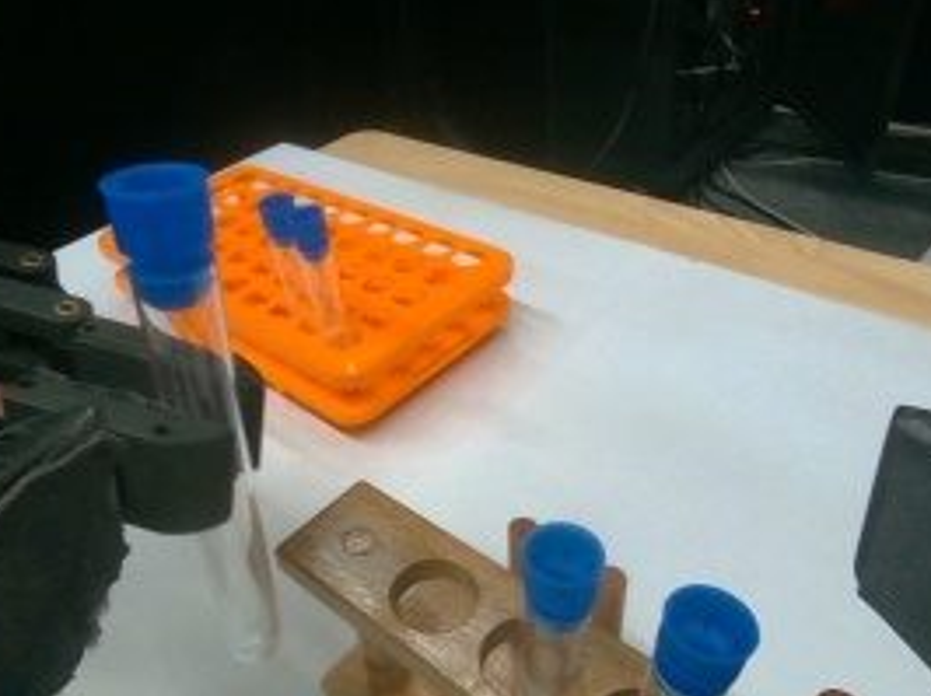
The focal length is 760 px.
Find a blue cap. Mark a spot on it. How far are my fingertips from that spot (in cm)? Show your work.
Where the fingertips would meet: pixel (468, 435), depth ~ 11.2 cm
Blue cap: pixel (712, 627), depth ~ 13.9 cm
Ahead = object depth - fingertip depth = 13.9 - 11.2 = 2.7 cm
Right of the fingertips ~ 4.7 cm
Down from the fingertips ~ 3.7 cm
Distance = sqrt(ahead**2 + right**2 + down**2) = sqrt(2.7**2 + 4.7**2 + 3.7**2) = 6.6 cm
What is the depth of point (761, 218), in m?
1.712
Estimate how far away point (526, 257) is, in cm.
48.6
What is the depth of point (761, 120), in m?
2.022
